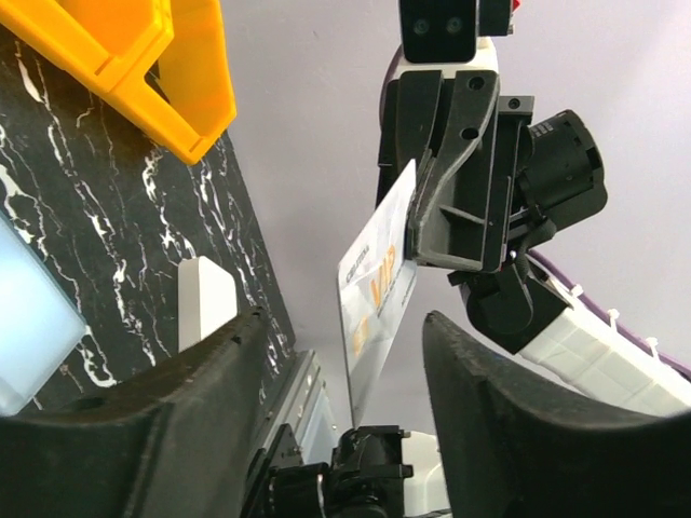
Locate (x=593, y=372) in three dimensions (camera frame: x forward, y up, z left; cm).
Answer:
(36.3, -9.0, -19.6)

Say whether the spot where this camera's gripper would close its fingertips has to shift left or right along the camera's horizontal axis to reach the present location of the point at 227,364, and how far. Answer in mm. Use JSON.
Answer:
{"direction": "left", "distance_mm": 25}

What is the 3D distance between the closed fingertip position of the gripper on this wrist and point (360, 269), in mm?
19

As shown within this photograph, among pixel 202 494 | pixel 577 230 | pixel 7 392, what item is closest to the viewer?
pixel 202 494

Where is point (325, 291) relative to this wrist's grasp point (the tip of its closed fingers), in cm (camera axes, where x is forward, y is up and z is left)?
(57.1, -3.2, 2.9)

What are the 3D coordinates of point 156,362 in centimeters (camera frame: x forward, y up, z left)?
(36.4, -8.1, 14.8)

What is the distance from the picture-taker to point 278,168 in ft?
2.237

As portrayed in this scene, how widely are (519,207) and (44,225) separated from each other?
309mm

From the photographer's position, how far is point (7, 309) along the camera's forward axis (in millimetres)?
232

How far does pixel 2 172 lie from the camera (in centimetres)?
27.0

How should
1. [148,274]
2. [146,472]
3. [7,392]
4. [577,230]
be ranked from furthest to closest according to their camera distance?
[577,230] → [148,274] → [7,392] → [146,472]

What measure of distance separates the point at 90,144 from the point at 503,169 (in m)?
0.299

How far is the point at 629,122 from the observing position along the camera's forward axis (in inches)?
23.60

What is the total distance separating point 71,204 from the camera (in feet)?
1.043

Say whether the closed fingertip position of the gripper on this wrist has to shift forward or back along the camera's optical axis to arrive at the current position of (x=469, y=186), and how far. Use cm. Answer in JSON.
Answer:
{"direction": "forward", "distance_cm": 8.6}

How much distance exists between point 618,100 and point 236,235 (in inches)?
20.45

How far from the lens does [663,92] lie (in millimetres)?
585

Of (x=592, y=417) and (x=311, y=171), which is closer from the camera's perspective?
(x=592, y=417)

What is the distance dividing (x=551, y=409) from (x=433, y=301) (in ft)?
2.106

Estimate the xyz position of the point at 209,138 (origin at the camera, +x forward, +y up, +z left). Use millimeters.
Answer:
(446, 114, 129)

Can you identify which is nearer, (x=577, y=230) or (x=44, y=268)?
(x=44, y=268)

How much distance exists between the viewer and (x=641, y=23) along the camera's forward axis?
0.572m

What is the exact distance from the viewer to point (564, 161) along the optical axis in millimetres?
296

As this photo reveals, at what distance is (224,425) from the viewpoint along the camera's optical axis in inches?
3.93

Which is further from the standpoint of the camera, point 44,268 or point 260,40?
point 260,40

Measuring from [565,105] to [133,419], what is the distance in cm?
66.9

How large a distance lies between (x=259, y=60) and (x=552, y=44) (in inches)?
15.36
